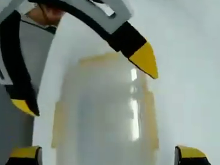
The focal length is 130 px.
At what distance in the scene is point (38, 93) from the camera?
0.867ft

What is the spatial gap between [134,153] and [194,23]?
336 mm

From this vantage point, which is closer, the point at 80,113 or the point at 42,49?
the point at 80,113

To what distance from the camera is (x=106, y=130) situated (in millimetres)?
195

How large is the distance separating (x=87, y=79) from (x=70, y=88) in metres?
0.039

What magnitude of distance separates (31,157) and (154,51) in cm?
25.7

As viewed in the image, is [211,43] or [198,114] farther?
[211,43]

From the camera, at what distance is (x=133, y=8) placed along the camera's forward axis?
333 mm

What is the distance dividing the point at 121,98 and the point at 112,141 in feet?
0.238

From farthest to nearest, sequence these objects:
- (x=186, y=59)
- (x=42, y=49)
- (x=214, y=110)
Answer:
(x=42, y=49) > (x=186, y=59) > (x=214, y=110)

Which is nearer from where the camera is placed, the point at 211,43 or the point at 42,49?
the point at 211,43

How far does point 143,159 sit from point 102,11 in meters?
0.189

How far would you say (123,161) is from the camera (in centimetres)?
16.6

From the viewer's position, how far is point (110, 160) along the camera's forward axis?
0.559ft

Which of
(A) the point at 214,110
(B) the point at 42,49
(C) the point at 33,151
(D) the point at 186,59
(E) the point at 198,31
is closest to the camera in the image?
(C) the point at 33,151

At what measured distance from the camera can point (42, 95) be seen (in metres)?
0.260

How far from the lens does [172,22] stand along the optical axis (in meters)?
0.275

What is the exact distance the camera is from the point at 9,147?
18.5cm

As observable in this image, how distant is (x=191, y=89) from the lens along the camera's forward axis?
7.53 inches

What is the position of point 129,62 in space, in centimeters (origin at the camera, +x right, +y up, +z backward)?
(3.8, 3.9, -24.5)

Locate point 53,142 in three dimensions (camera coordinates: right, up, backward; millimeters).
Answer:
(-107, -111, -203)

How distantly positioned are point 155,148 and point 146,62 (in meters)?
0.133

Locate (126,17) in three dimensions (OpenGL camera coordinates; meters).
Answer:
(0.011, 0.045, -0.080)
